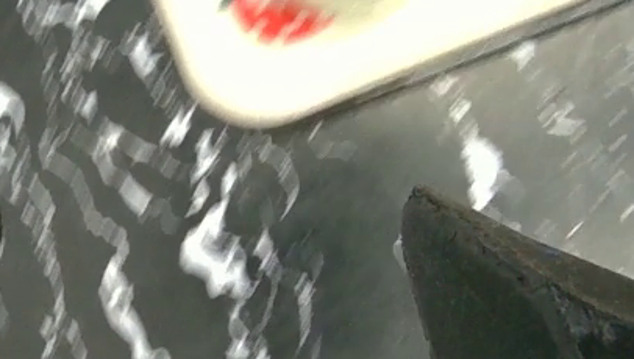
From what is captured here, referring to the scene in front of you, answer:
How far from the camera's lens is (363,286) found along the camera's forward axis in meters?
0.311

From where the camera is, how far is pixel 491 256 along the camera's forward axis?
0.110 m

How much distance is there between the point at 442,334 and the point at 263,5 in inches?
8.13

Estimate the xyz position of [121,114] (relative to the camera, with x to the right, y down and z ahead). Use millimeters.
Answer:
(-95, -31, 317)

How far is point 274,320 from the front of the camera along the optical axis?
0.316 m

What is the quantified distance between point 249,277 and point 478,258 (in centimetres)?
21.2

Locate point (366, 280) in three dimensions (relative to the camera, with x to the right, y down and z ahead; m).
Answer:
(0.020, 0.044, 0.311)

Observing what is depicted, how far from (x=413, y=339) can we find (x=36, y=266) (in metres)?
0.183

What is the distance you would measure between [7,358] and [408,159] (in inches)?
8.74

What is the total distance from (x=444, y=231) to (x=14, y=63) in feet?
0.878

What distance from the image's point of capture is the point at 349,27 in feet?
0.980

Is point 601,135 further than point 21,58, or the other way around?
point 21,58

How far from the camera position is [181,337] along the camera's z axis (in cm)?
32.1

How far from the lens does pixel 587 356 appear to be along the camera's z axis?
85 millimetres

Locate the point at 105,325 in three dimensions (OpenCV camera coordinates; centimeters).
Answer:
(-10.3, 7.1, 32.5)

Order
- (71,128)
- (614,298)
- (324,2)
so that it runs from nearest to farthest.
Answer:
1. (614,298)
2. (324,2)
3. (71,128)

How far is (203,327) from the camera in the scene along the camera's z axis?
320 mm

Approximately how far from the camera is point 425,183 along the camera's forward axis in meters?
0.305

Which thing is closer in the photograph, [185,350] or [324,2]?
[324,2]

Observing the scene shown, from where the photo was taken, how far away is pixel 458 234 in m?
0.123

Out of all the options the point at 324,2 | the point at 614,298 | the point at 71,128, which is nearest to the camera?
the point at 614,298

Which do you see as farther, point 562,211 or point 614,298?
point 562,211

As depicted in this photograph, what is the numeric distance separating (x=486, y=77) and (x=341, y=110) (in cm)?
6.3
